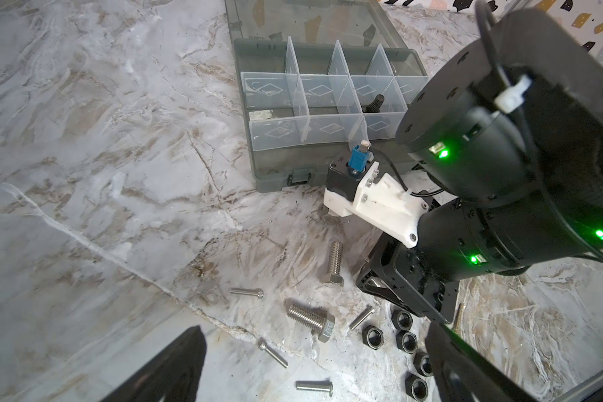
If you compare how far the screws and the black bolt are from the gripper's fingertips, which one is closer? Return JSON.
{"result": "screws"}

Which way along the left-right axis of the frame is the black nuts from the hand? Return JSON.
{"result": "right"}

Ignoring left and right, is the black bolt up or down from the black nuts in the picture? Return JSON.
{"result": "up"}

